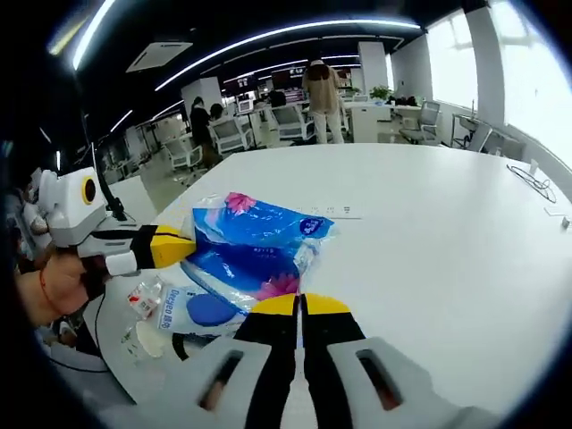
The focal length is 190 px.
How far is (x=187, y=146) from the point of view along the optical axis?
9.055 feet

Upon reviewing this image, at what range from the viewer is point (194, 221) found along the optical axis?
0.168m

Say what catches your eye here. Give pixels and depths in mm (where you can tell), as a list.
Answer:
- thin power strip (338, 213): 465 mm
- small water bottle (143, 299)

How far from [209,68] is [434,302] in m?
6.540

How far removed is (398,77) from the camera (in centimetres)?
419.8

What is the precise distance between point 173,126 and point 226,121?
373.0cm

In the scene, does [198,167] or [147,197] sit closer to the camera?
[147,197]

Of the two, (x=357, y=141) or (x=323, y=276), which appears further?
(x=357, y=141)

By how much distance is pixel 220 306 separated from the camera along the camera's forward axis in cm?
27.0

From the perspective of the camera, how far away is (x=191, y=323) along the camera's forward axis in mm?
240

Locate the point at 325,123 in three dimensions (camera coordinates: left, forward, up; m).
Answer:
(-0.382, 2.237, 1.095)

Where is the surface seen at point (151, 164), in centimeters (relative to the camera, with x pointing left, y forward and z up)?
(430.7, 427.5, 133.0)

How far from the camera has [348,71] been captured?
434.7cm

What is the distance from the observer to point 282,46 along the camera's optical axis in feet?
12.730

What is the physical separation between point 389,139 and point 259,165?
3.258 m

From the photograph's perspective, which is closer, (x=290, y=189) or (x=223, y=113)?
(x=290, y=189)

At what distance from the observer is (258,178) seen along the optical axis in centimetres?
72.3

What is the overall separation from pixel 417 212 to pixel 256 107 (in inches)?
141.78
